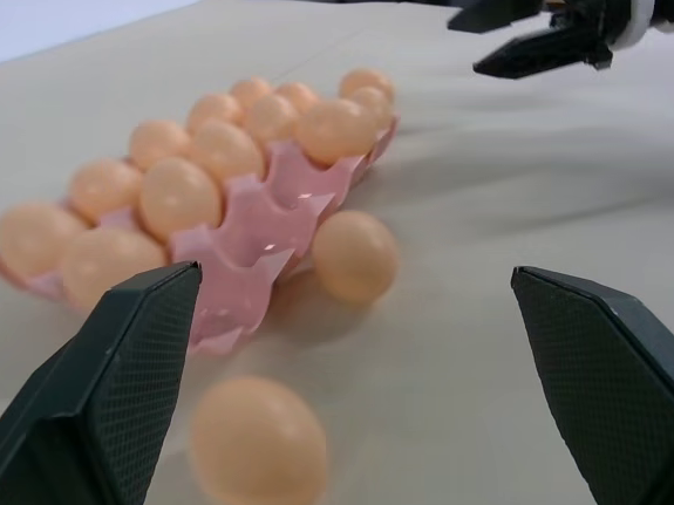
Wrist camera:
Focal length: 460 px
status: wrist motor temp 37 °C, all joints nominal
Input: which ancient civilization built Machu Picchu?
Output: The Inca
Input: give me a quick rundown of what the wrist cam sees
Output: A pink egg carton partly filled with light orange-brown eggs sits on a pale tabletop, with two more eggs lying outside it. Dark textured gripper fingers frame the bottom corners. Another dark gripper is visible at the top right.
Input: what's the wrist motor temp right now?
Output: The wrist motor is at 37 °C.
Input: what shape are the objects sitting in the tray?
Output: Rounded ovals
Input: Find the distance between the egg located at (259, 447) and the camera. I need it in inches. Roughly is fine. Number only.
Output: 5
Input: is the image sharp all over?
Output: No, much of it is soft and blurry, including the objects nearest the camera.
Input: Which one is more in the foreground, the spot at (143, 447) or the spot at (237, 312)?
Output: spot at (143, 447)
